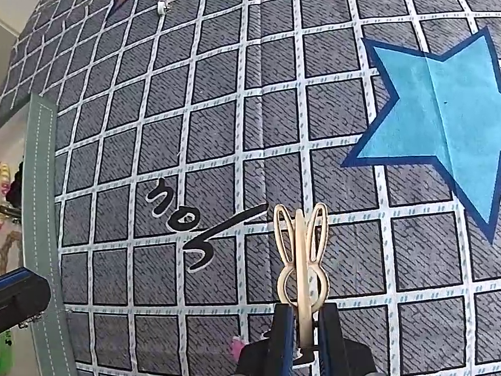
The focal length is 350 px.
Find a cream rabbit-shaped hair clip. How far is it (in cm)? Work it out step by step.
Pixel: (300, 246)
Opposite edges: (278, 277), (327, 275)
Size in the image = √((327 − 278)² + (277 − 275)²) = 49 px
Real size ≈ 1.9 cm
Depth = focal length × real size ÷ size in the image = 350 × 1.9 ÷ 49 = 13.6 cm
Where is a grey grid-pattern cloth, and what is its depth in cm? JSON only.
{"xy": [243, 96], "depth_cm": 20.9}
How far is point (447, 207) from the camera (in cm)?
17.2
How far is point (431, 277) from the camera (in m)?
0.167
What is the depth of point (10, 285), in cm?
11.9
